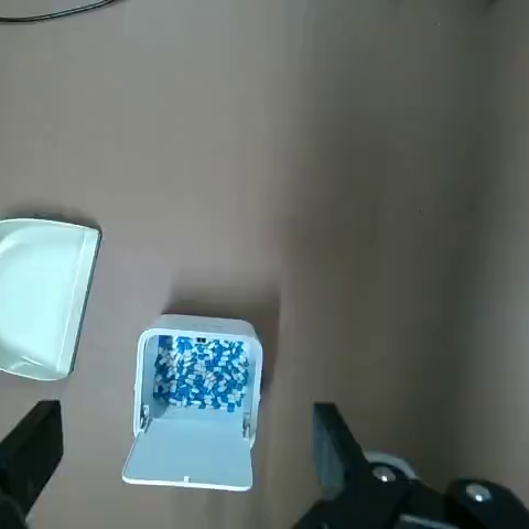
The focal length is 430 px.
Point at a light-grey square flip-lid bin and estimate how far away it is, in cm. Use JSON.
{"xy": [201, 387], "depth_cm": 62.6}
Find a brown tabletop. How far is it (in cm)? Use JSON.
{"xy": [177, 143], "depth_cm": 60.4}
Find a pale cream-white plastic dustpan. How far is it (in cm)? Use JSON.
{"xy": [24, 299], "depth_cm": 62.9}
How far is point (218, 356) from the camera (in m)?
0.620
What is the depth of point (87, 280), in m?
0.621
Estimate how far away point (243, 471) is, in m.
0.445
